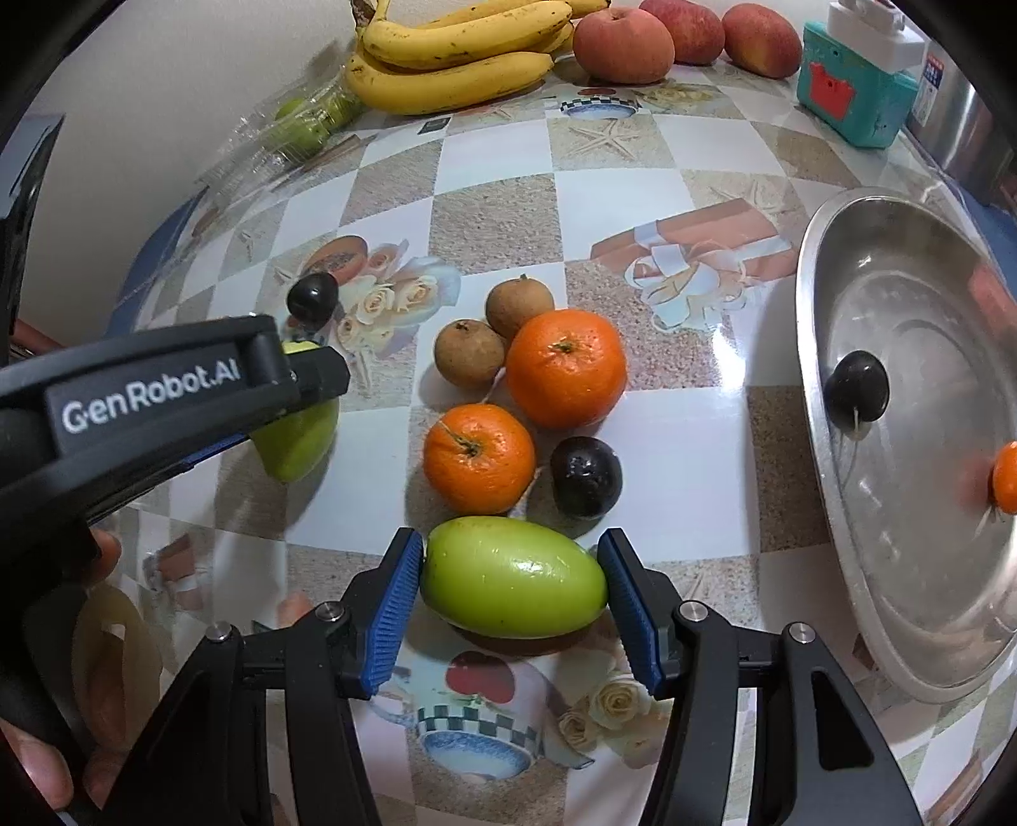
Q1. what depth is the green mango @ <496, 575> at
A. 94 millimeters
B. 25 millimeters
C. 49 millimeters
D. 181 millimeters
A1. A.

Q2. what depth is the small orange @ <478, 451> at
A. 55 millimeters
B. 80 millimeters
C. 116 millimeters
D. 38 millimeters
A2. C.

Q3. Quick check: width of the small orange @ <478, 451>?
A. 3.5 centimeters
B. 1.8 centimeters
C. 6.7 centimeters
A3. A.

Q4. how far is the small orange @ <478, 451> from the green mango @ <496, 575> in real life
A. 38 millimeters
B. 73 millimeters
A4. A.

